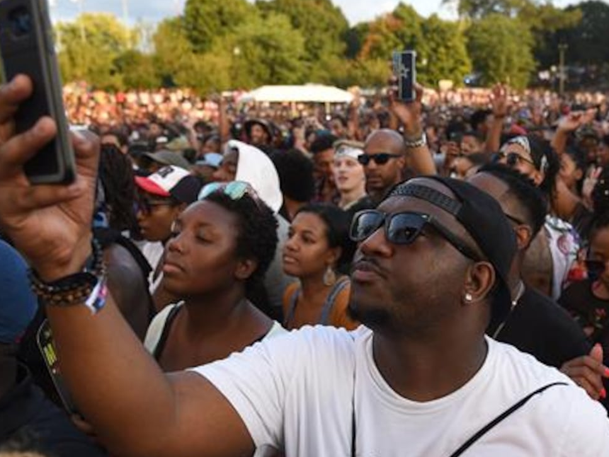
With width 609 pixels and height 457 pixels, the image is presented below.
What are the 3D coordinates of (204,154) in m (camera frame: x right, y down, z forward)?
(-1.44, -1.06, 11.34)

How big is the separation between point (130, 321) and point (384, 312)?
62.9 inches

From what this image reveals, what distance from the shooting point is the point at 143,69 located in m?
46.3

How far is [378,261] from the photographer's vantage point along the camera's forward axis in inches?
84.9

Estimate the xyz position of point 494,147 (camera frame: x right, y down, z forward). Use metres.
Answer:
(1.82, -0.78, 7.30)

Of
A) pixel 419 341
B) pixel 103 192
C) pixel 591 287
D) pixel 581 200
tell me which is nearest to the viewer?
pixel 419 341

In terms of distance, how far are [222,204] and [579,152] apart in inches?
220

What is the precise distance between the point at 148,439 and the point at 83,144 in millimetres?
672

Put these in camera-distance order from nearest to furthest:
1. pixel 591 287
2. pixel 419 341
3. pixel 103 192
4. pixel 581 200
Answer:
1. pixel 419 341
2. pixel 591 287
3. pixel 103 192
4. pixel 581 200

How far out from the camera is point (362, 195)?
6612 millimetres

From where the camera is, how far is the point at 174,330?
10.9ft

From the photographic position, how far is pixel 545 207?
12.5 ft

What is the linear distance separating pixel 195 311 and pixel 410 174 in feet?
10.2

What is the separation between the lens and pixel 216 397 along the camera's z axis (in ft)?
6.38

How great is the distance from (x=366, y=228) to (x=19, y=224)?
1060mm

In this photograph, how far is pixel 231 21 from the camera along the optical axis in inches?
2712

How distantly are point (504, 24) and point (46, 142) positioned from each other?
71584 mm

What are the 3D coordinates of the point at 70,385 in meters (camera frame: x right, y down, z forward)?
(-0.49, 0.33, 1.65)

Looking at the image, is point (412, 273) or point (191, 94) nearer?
point (412, 273)

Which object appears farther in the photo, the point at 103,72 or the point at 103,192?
the point at 103,72

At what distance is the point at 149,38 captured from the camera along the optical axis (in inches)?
2367

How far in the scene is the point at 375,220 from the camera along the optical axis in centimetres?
223
